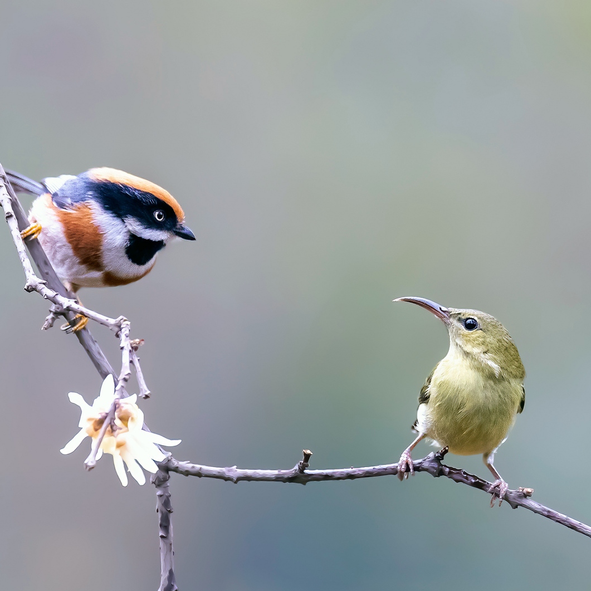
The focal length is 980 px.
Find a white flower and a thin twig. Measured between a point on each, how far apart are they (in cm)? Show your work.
White flower: pixel (120, 434), depth ~ 30.5 cm
Thin twig: pixel (116, 395), depth ~ 29.7 cm
Difference across the image ~ 1.3 cm
Depth difference = 30.5 - 29.7 = 0.8 cm
Straight-line distance = sqrt(difference across the image**2 + depth difference**2) = sqrt(1.3**2 + 0.8**2) = 1.5 cm
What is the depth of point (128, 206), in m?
0.453
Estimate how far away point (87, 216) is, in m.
0.453
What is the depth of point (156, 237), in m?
0.457
